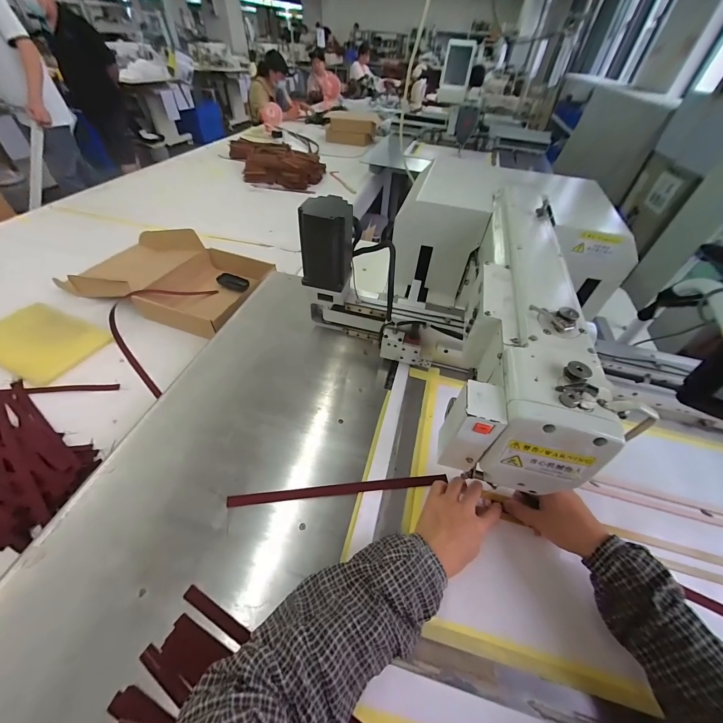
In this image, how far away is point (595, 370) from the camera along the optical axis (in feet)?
1.173

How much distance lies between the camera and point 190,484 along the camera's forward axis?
0.491 metres

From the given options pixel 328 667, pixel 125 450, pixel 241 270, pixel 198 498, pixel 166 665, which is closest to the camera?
pixel 328 667

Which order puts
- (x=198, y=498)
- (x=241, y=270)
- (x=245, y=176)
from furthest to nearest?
(x=245, y=176) > (x=241, y=270) > (x=198, y=498)

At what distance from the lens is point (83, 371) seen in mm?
756

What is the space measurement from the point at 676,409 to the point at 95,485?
105.7cm

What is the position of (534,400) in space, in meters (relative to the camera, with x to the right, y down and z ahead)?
(0.189, 0.042, 0.333)

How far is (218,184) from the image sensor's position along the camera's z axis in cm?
146.5

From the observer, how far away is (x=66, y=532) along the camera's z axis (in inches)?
16.90

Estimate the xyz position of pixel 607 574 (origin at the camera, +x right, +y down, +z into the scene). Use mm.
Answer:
(288, 250, 357)

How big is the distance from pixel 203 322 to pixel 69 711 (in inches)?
27.16

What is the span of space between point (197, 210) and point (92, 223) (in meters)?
0.386

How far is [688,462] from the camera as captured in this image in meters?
0.572

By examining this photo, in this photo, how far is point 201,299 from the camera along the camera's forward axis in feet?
3.157

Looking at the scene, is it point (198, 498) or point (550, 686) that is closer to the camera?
point (550, 686)

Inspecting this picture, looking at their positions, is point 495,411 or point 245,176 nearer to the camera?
point 495,411

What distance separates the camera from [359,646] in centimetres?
31.9

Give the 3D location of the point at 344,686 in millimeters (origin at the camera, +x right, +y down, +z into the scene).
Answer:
(-17, 323, 303)

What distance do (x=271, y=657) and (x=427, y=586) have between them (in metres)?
0.181

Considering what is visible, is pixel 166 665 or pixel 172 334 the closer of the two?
pixel 166 665

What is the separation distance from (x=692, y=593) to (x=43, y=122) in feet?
10.558

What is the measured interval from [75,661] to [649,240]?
119.85 inches

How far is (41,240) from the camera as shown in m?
1.135
